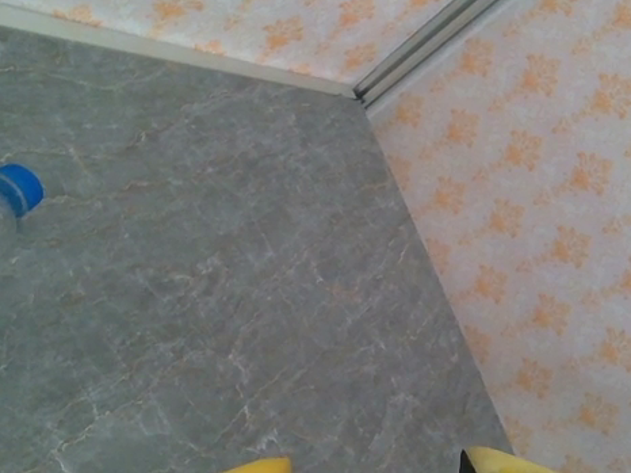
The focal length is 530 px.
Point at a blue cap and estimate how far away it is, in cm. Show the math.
Position in the image: (12, 179)
Endpoints: (3, 196), (30, 172)
Size in the image = sqrt((30 - 3)**2 + (196 - 172)**2) = 36 px
Real size ~ 2.3 cm
Depth = focal length * real size / size in the image = 530 * 2.3 / 36 = 33.9 cm
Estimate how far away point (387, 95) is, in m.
0.795
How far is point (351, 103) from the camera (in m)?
0.740
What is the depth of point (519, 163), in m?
0.700
